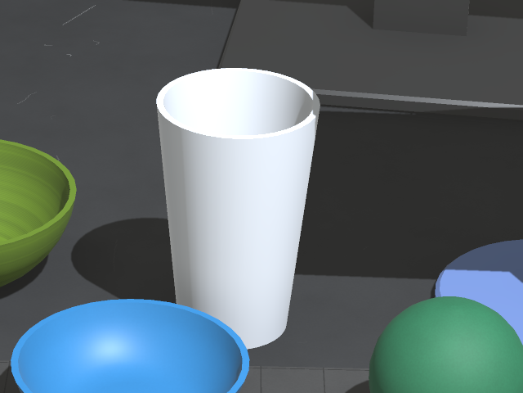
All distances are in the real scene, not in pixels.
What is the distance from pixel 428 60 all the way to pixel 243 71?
0.284m

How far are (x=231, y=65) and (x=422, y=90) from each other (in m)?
0.109

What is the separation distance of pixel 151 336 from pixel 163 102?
0.103 meters

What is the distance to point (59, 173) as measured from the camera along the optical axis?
1042mm

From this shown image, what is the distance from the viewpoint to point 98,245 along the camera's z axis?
1.062m

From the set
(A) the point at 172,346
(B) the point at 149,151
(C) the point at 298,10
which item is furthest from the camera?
(C) the point at 298,10

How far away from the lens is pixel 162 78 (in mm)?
1234

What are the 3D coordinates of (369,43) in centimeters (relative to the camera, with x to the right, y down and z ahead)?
(6.3, -8.8, 126.0)

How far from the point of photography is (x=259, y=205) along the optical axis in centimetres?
93.9

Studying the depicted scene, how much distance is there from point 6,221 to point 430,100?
0.869 ft

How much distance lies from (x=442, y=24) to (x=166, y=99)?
0.353 meters

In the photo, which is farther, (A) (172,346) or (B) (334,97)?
(B) (334,97)

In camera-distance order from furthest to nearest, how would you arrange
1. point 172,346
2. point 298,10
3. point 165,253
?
point 298,10 > point 165,253 > point 172,346

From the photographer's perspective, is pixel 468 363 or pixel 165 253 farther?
pixel 165 253

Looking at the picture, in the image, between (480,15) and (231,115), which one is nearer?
(231,115)

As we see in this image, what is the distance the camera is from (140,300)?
961 mm

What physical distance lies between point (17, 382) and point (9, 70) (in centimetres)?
37.0

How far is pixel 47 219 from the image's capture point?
3.423 feet

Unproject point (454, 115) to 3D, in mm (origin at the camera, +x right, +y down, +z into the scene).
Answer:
(107, -44, 1200)

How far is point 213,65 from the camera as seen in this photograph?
1.252m

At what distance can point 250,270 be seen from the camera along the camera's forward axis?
0.957 metres

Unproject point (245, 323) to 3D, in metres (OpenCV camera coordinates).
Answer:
(-0.007, 0.057, 0.973)

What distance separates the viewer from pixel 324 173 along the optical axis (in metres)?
1.136
